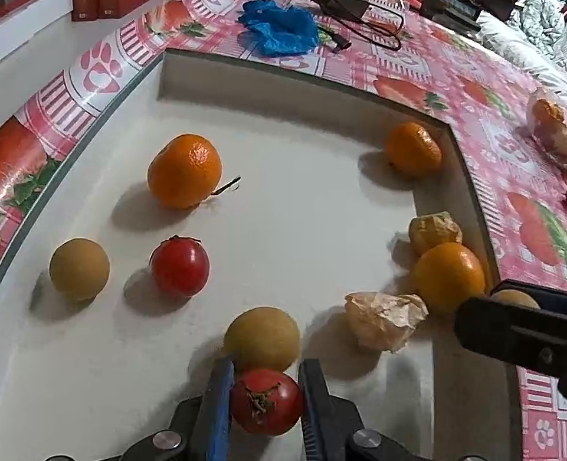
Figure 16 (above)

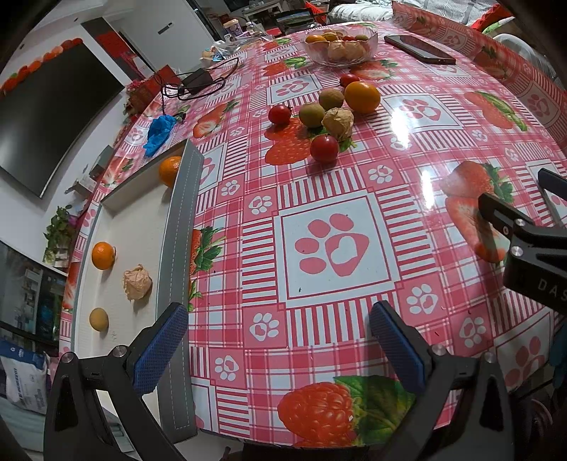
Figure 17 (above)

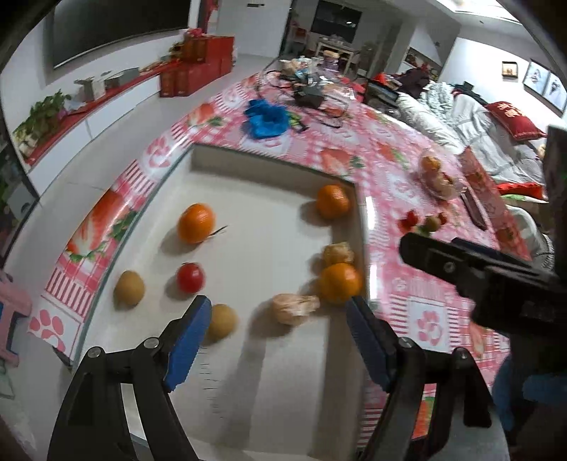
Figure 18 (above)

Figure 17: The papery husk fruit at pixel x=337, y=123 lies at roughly 15.3 centimetres from the camera.
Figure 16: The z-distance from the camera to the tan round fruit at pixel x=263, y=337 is 11.5 centimetres.
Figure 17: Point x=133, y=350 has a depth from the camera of 6.3 centimetres.
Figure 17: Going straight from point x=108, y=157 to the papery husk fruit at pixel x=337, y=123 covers 215.6 centimetres.
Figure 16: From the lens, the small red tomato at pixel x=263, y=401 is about 9.5 centimetres away.
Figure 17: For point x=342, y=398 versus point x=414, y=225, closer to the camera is point x=342, y=398.
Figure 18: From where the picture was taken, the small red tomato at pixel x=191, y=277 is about 15.4 centimetres away.
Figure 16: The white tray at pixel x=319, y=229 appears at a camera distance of 18.3 centimetres.
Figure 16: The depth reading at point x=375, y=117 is 23.8 centimetres.
